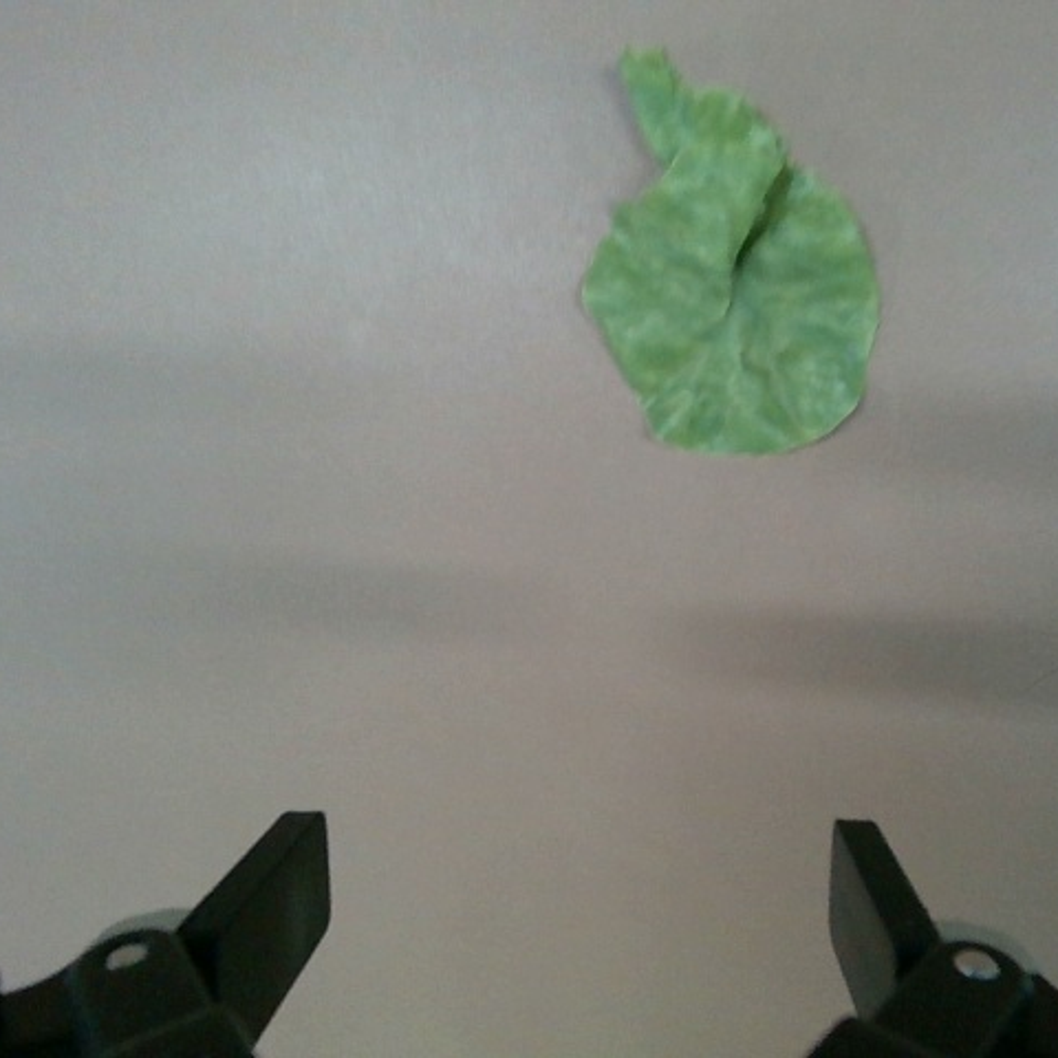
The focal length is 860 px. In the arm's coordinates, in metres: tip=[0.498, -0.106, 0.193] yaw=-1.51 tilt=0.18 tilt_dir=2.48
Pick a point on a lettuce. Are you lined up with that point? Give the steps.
Lettuce: at (732, 309)
Where the gripper would land: (668, 579)
Offset right in the image ≈ 0.026 m
Offset up in the image ≈ 0.110 m
Image right, in the arm's axes = (cos(yaw), sin(yaw)) = (cos(-1.51), sin(-1.51)) = (0.061, -0.998)
Image up, in the arm's axes = (-sin(yaw), cos(yaw)) = (0.998, 0.061)
Move = offset right × image right + offset up × image up = 0.026 × (0.061, -0.998) + 0.110 × (0.998, 0.061) = (0.111, -0.019) m
Target = tip + move = (0.498, -0.106) + (0.111, -0.019) = (0.609, -0.125) m
Length of the move = √(0.111² + (-0.019)²) = 0.113 m
Lined up (within 0.02 m)? 0.113 ≥ 0.02, so no
